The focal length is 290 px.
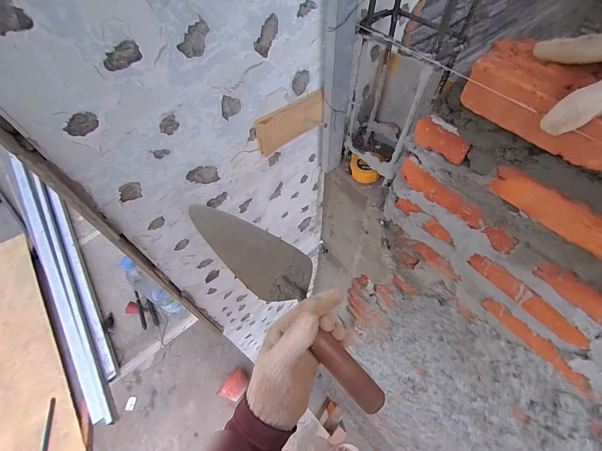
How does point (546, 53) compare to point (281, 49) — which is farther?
point (281, 49)

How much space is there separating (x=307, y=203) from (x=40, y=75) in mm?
529

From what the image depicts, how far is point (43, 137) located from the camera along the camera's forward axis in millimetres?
272

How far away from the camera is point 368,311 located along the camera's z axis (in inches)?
38.04

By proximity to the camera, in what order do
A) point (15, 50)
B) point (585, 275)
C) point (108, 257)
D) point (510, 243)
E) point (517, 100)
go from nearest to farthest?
1. point (15, 50)
2. point (517, 100)
3. point (585, 275)
4. point (510, 243)
5. point (108, 257)

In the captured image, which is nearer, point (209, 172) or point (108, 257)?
point (209, 172)

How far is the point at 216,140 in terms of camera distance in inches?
15.99

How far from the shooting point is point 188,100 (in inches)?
13.47

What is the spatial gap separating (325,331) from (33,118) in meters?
0.350

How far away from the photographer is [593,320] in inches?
14.69

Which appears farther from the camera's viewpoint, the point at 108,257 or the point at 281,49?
the point at 108,257

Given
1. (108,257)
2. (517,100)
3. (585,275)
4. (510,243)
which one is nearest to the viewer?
(517,100)

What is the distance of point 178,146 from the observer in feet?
1.220

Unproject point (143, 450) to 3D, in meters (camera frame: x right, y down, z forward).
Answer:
(-1.147, 1.642, 2.127)

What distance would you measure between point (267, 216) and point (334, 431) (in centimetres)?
98.9

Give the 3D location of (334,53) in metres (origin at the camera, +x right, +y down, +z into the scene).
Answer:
(0.046, -0.237, 0.403)

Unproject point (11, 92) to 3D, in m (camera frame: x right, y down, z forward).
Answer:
(-0.238, -0.109, 0.240)

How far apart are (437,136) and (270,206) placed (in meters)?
0.335

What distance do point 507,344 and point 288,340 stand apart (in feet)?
1.498

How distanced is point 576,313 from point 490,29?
692 mm

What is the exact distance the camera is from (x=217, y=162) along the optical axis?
0.434m

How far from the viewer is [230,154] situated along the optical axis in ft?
1.447

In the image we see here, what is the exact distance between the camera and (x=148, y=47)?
28.1 cm
